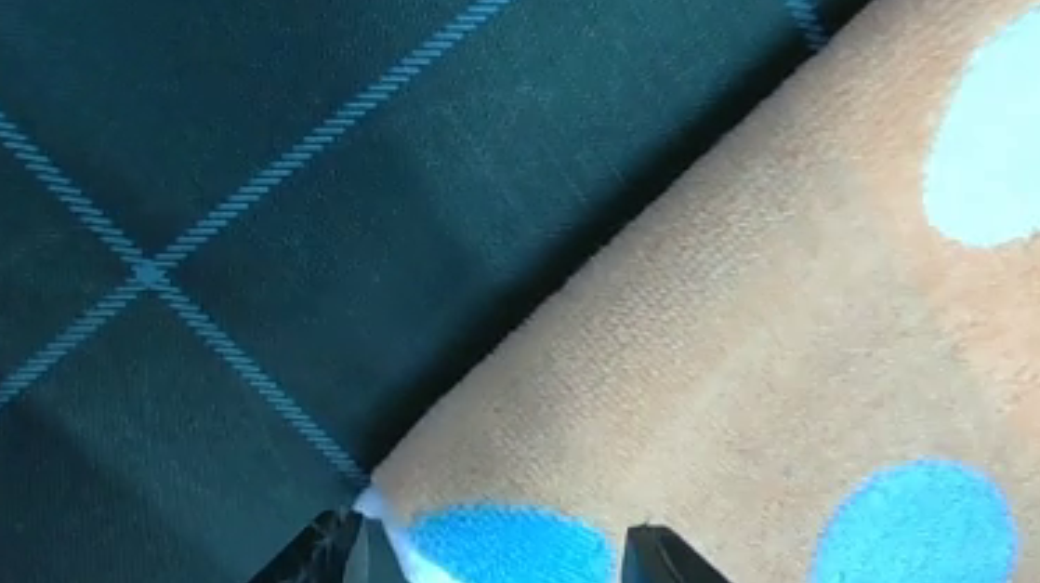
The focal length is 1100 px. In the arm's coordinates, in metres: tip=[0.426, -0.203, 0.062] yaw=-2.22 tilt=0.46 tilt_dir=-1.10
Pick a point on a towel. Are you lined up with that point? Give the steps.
Towel: at (1002, 352)
Where the gripper would land: (447, 406)
Offset right in the image: about 0.103 m
Offset up in the image: about 0.002 m
Image right, in the arm's axes = (cos(yaw), sin(yaw)) = (cos(-2.22), sin(-2.22)) = (-0.605, -0.797)
Image up, in the arm's axes = (-sin(yaw), cos(yaw)) = (0.797, -0.605)
Move = offset right * image right + offset up * image up = 0.103 * (-0.605, -0.797) + 0.002 * (0.797, -0.605) = (-0.061, -0.083) m
Target = tip + move = (0.426, -0.203) + (-0.061, -0.083) = (0.365, -0.286) m
Distance to move = sqrt((-0.061)^2 + (-0.083)^2) = 0.103 m
Lined up (within 0.02 m)? 0.103 >= 0.02, so no
